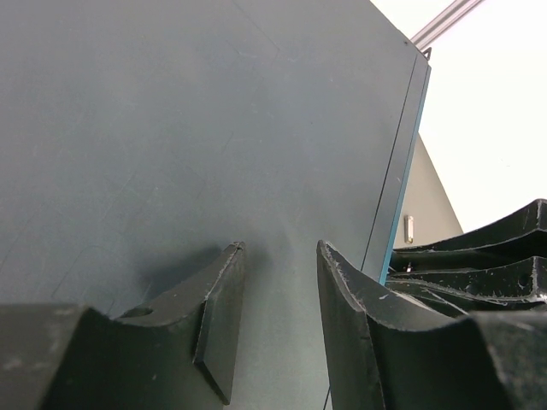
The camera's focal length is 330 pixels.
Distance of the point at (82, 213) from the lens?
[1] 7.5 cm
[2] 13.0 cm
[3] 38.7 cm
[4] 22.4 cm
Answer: 2
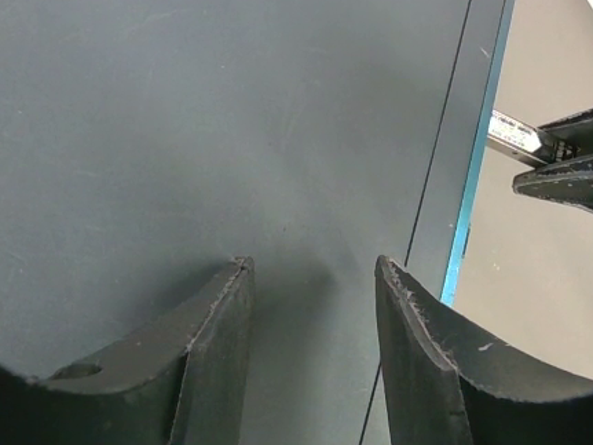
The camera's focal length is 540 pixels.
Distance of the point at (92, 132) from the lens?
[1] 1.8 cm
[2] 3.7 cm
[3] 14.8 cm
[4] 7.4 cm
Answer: 3
